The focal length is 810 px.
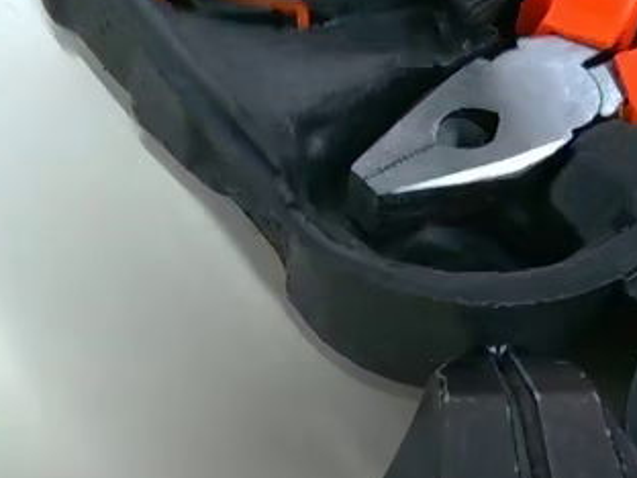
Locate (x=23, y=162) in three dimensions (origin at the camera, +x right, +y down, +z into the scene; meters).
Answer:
(-0.047, -0.012, 0.139)

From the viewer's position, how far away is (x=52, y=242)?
12.9 centimetres

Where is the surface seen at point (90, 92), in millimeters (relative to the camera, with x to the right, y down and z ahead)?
(-39, -25, 150)

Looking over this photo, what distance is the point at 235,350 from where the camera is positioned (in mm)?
118

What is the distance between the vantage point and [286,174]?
0.333 ft

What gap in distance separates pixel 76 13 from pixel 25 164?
2.5 centimetres

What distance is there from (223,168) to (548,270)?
4.5 centimetres

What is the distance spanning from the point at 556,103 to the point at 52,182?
80mm

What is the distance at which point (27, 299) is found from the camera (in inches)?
4.82

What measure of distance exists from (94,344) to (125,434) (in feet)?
0.049

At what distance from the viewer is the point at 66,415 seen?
0.365 feet

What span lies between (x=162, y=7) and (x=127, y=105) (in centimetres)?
3.0

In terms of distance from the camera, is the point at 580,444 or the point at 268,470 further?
the point at 268,470

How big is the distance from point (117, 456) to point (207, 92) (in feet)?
0.160

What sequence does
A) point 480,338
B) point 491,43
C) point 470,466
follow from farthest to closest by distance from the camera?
point 491,43 > point 480,338 > point 470,466

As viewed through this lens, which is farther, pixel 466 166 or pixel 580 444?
pixel 466 166

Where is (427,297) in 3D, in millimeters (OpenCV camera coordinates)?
(12, 7, 89)

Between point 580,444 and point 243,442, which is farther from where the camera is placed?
point 243,442

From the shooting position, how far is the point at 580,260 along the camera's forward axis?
0.094m

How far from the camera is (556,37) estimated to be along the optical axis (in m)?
0.124

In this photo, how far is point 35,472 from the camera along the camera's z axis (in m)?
0.106

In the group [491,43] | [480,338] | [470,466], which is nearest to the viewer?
[470,466]

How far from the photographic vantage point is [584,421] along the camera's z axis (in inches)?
2.87
